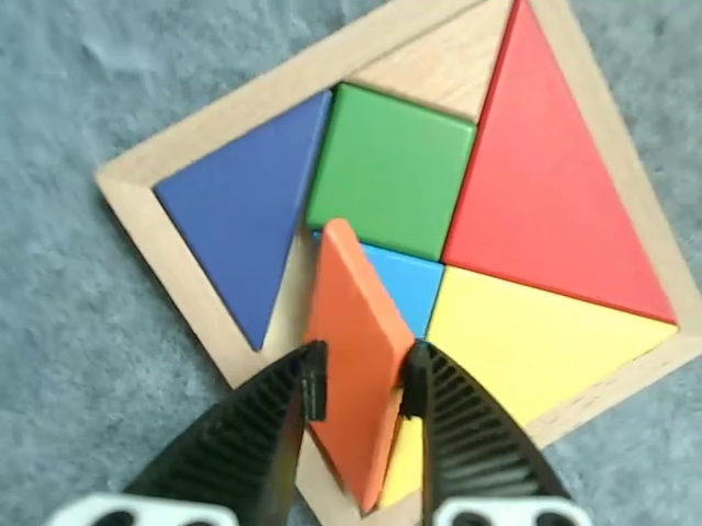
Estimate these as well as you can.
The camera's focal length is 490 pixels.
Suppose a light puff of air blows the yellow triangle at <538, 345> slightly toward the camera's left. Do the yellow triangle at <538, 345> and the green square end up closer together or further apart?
closer together
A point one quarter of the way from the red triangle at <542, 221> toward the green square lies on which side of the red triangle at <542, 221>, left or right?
left
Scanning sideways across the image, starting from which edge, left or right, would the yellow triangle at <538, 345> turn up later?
left
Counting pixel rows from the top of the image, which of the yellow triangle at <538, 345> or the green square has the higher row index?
the yellow triangle
